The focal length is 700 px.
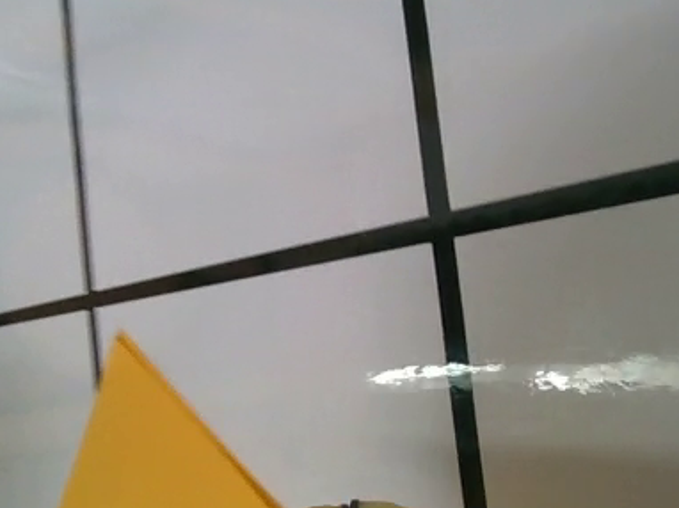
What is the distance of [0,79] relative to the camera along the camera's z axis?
0.653 ft

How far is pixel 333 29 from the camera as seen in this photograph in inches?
4.67

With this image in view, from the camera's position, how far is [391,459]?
0.110 m

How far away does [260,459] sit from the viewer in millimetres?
130

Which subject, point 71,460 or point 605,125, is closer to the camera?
point 605,125

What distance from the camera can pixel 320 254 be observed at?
0.394 feet

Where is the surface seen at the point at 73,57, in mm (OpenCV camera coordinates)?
(-65, -48, 174)

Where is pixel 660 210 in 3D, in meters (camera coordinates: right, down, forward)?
(0.039, -0.005, 0.085)

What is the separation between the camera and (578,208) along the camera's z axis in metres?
0.091

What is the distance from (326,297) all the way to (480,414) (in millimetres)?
34

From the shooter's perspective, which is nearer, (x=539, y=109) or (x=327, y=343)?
(x=539, y=109)

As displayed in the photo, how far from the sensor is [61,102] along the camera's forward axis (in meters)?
0.178

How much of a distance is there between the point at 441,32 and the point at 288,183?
0.037 metres

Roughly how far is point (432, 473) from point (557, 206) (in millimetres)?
44

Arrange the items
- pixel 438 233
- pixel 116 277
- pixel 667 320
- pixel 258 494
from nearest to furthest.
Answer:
pixel 667 320 < pixel 438 233 < pixel 258 494 < pixel 116 277

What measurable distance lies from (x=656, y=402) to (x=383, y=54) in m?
0.065

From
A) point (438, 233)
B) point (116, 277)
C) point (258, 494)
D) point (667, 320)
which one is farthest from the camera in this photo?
point (116, 277)

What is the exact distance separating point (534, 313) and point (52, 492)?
0.145 metres

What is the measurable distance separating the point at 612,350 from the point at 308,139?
0.061 metres

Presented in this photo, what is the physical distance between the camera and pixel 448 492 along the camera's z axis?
0.338 ft

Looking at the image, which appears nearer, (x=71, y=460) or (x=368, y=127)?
(x=368, y=127)

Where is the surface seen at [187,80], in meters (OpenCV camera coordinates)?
(-0.031, -0.035, 0.144)

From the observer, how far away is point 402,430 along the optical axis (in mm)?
109
